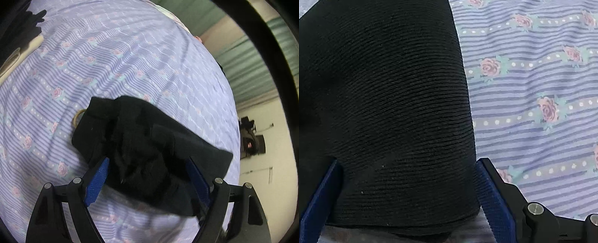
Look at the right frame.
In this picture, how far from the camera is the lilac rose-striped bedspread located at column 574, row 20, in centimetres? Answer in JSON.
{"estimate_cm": 21.3}

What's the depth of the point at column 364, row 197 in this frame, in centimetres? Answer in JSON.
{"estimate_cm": 11.2}

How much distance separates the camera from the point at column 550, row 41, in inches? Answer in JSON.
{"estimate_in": 8.2}

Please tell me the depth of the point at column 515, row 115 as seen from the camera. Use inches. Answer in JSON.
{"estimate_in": 7.3}

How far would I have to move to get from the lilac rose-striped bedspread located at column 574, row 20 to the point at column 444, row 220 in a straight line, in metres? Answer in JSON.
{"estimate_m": 0.233}

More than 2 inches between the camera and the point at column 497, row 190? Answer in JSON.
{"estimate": true}

